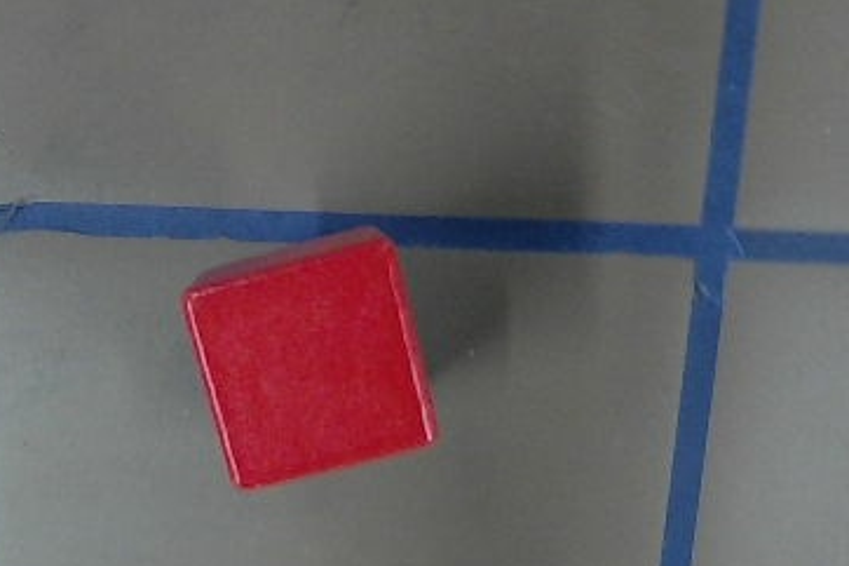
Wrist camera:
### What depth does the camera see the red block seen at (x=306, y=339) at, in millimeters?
251

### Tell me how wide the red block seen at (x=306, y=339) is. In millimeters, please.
49

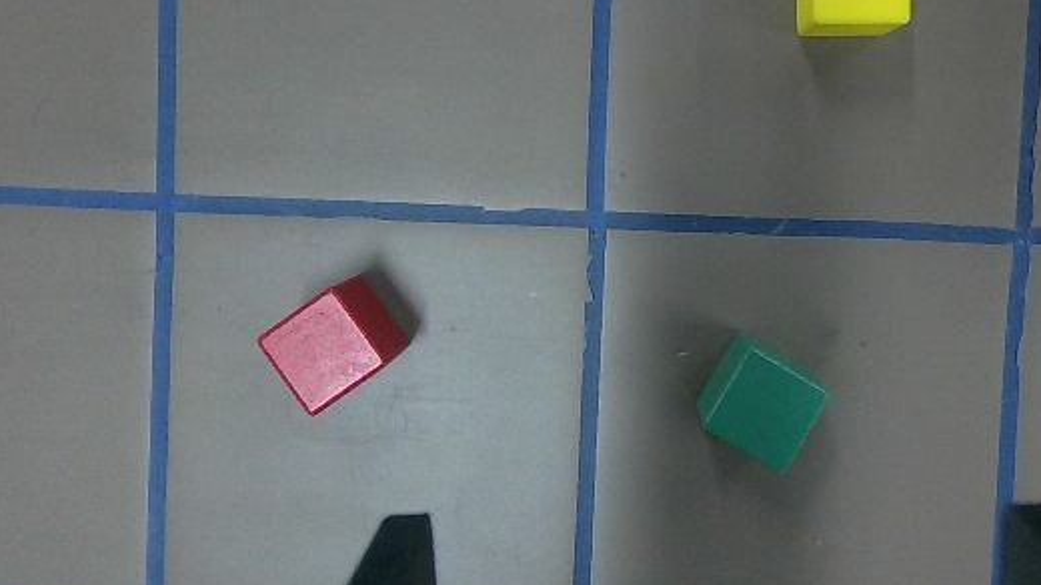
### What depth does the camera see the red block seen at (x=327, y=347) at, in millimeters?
470

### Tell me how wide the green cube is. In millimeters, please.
56

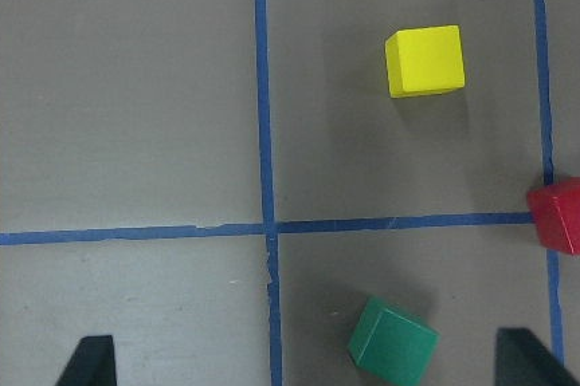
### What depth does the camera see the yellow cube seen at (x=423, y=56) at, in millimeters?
488

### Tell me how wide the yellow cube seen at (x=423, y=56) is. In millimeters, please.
60

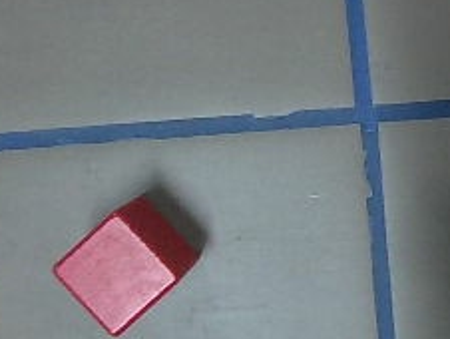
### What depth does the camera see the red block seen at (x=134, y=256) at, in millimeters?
474

